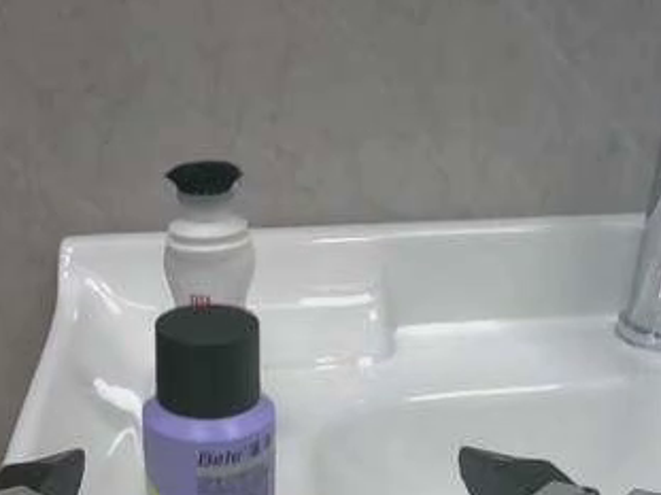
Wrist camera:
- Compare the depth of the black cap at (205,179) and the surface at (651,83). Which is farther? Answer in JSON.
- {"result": "surface at (651,83)"}
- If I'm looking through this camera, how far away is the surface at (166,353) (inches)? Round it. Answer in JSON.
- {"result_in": 10}
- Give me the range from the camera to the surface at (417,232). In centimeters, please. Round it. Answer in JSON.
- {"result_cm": 58}
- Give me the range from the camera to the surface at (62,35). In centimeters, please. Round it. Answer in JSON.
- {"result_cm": 52}
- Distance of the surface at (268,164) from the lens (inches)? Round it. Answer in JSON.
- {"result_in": 22}
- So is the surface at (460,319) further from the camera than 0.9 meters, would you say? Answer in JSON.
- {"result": false}
